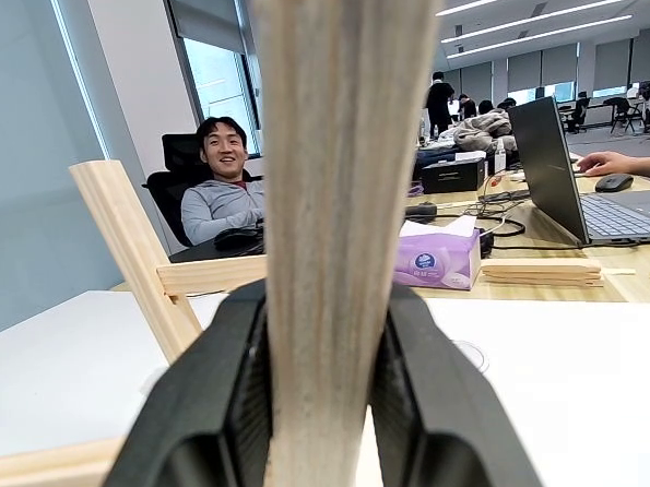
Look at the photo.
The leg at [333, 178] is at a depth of 2.2 inches.
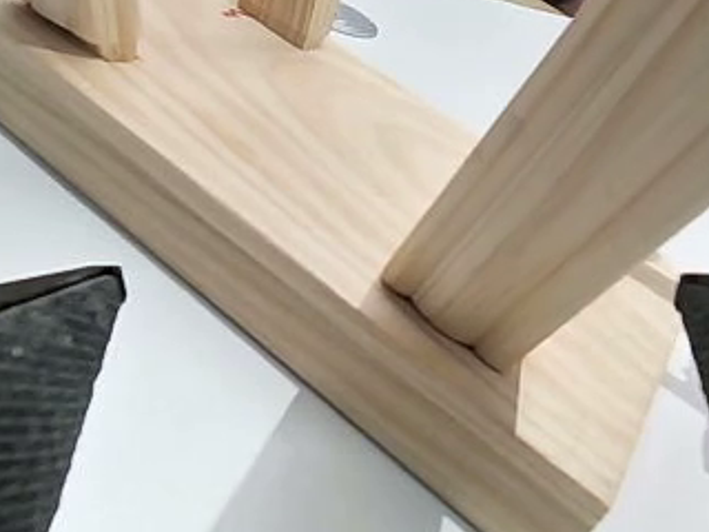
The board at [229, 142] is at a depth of 7.4 inches.
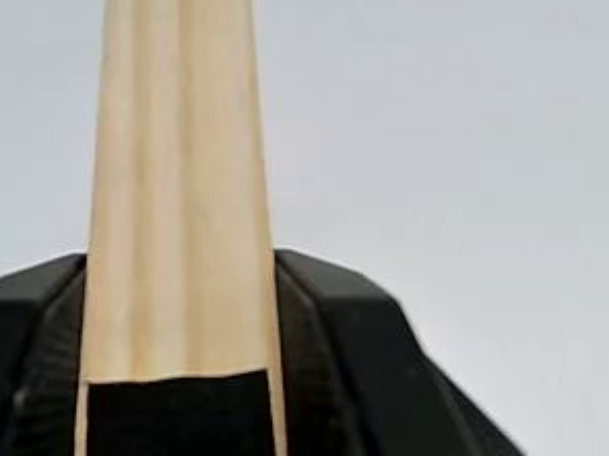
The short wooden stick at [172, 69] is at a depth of 4.8 inches.
